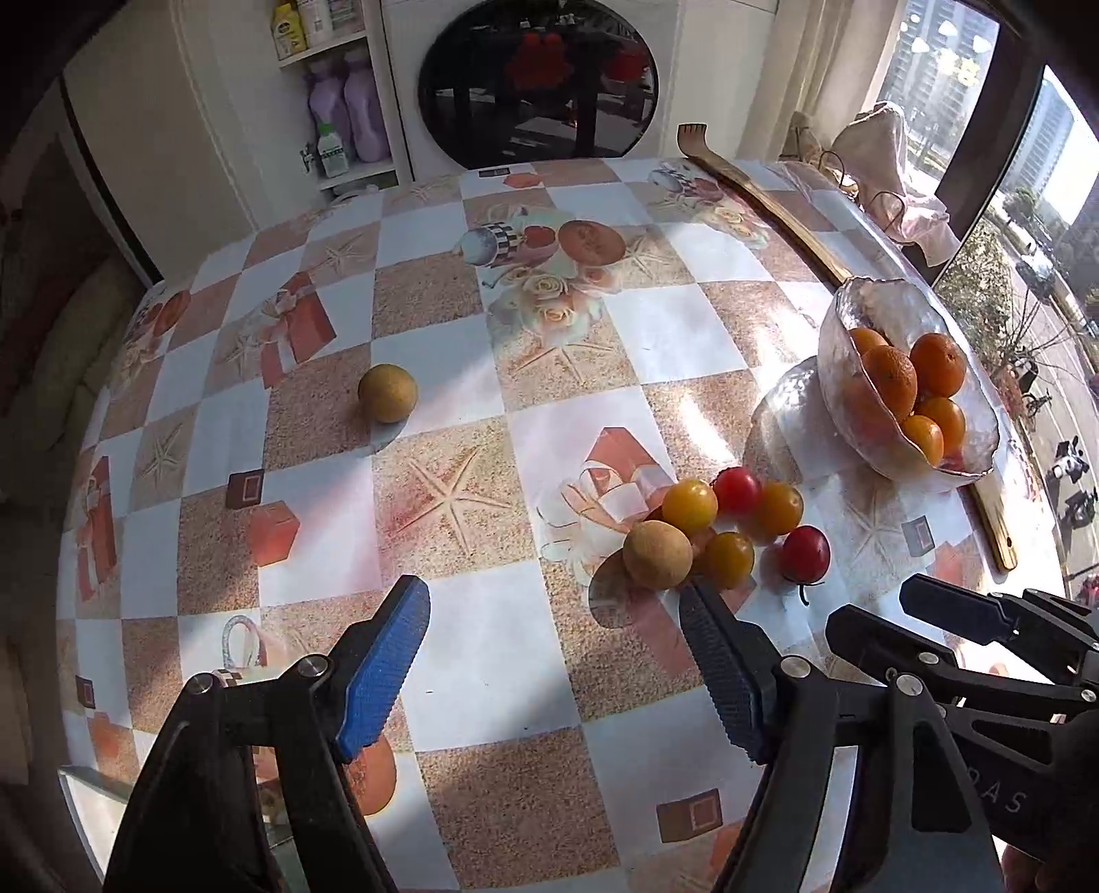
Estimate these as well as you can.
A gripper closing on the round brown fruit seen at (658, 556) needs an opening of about 2.5 cm.
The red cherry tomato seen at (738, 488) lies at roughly 15.5 cm from the camera.
